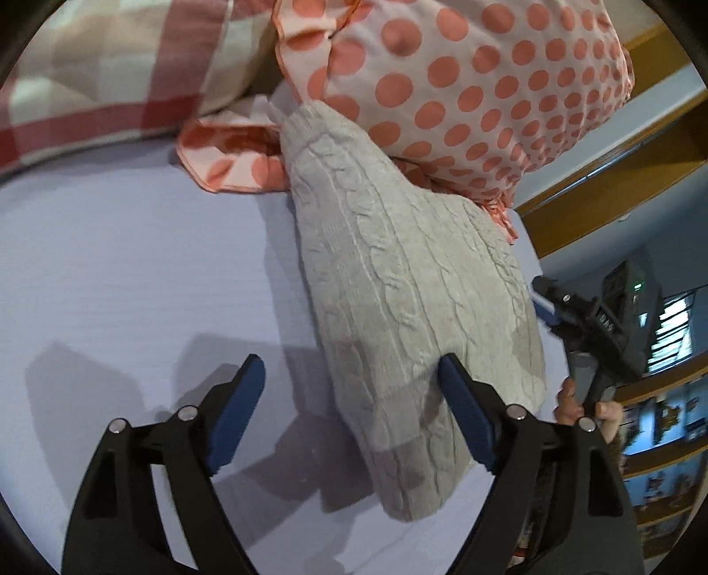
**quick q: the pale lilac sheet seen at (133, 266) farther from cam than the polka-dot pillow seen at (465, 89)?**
no

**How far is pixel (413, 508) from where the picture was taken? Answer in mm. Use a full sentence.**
Pixel (413, 508) appears at a camera distance of 105 millimeters.

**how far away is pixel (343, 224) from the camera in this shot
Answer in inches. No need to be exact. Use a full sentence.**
The z-distance from the camera to pixel (343, 224) is 6 inches.

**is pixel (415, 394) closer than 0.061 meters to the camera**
no

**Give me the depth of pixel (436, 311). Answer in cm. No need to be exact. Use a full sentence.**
Pixel (436, 311) sits 13 centimeters from the camera.

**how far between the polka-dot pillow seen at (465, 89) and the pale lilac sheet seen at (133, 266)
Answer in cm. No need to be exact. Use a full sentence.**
In the real scene, the polka-dot pillow seen at (465, 89) and the pale lilac sheet seen at (133, 266) are separated by 27 centimeters, point to point.

